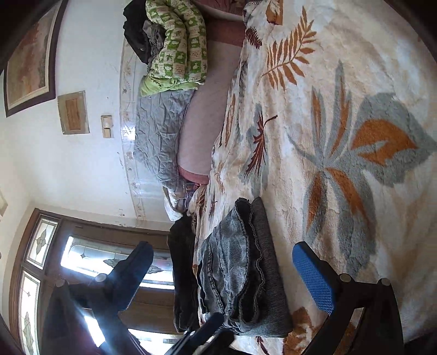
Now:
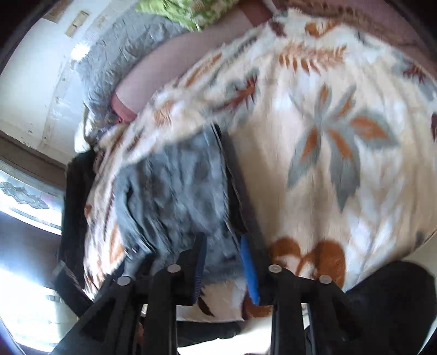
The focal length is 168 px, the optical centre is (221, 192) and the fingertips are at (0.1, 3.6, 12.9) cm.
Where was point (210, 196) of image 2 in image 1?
[237, 277]
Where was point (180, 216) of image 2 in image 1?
[226, 288]
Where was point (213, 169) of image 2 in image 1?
[242, 251]
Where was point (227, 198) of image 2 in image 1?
[246, 279]
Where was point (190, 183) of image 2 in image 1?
[230, 264]
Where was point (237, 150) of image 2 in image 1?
[268, 217]
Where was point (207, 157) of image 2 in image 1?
[237, 241]
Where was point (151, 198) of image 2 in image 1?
[210, 273]
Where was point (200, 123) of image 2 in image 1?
[241, 189]
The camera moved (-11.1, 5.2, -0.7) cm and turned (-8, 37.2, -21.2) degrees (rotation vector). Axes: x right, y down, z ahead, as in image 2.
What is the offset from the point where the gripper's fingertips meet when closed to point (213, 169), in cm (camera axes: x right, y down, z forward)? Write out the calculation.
Match in image 1: (242, 251)
Lens distortion: small
Corrected for the turn = (242, 251) rotated by (8, -37.2, 21.2) degrees = (104, 215)
Shift in x = 104 − 213 = -109 px
Pixels from centre = 104 − 221 = -117 px
Depth = (focal length × move right − pixels from centre × move ahead) / shift = (168 × (-11.1) − (-117) × (-0.7)) / (-109) = (-1864.8 − 81.9) / (-109) = -1946.7 / (-109) = 17.9 cm
Right of the camera = (x − centre x) × depth / focal length = (213 − 221) × 17.9 / 168 = -0.9 cm
Down from the camera = (y − centre y) × depth / focal length = (169 − 192) × 17.9 / 168 = -2.5 cm
Offset = (right, down, depth) − fingertips = (-0.9, -2.5, 17.9) − (0.1, 3.6, 12.9) = (-1.0, -6.1, 5.0) cm
If I closed now, would that point be between the fingertips? no
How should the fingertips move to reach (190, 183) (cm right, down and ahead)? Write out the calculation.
Match in image 1: (230, 264)
Lens distortion: small
Corrected for the turn = (230, 264) rotated by (8, -37.2, 21.2) degrees = (82, 227)
Shift in x = 82 − 190 = -108 px
Pixels from centre = 82 − 221 = -139 px
Depth = (focal length × move right − pixels from centre × move ahead) / shift = (168 × (-11.1) − (-139) × (-0.7)) / (-108) = (-1864.8 − 97.3) / (-108) = -1962.1 / (-108) = 18.2 cm
Right of the camera = (x − centre x) × depth / focal length = (190 − 221) × 18.2 / 168 = -3.4 cm
Down from the camera = (y − centre y) × depth / focal length = (183 − 192) × 18.2 / 168 = -1.0 cm
Offset = (right, down, depth) − fingertips = (-3.4, -1.0, 18.2) − (0.1, 3.6, 12.9) = (-3.5, -4.6, 5.3) cm
If I closed now, would that point be between the fingertips? no
